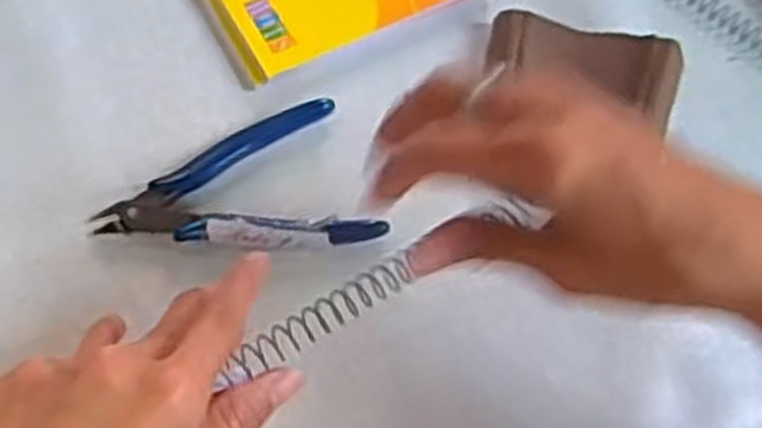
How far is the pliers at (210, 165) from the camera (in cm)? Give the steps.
Opposite edges: (90, 224), (333, 114)
Real size across the line of sight ≈ 11.7 cm
Size in the image = √((333 − 90)² + (224 − 114)²) = 267 px
Focal length ≈ 1010 px
Depth = focal length × real size / size in the image = 1010 × 11.7 / 267 = 44.3 cm
